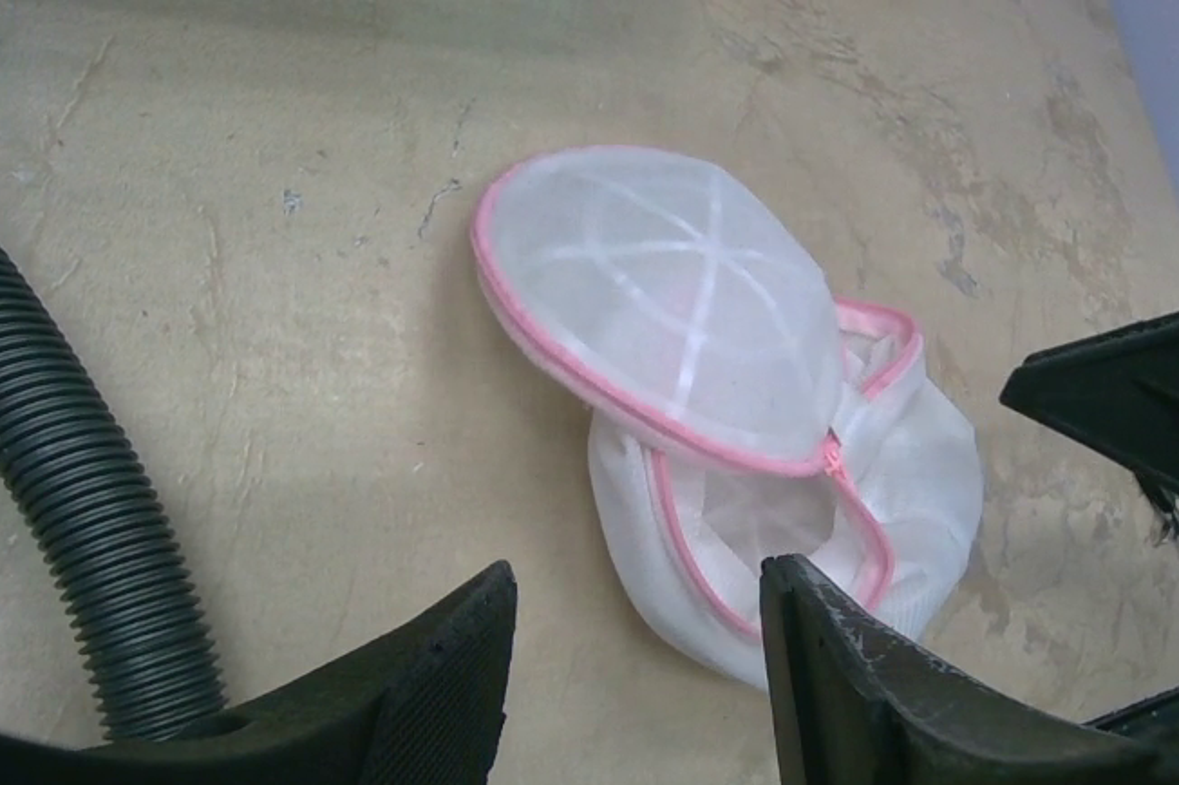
Looking at the lid, how wide is it? In inches, please. Just the number.
5.1
How far is the lid from me, looking through this camera? In inches, please. Just the number.
9.7
From where this photo was taken, how far away is the bag? In inches, please. Just the number.
10.0
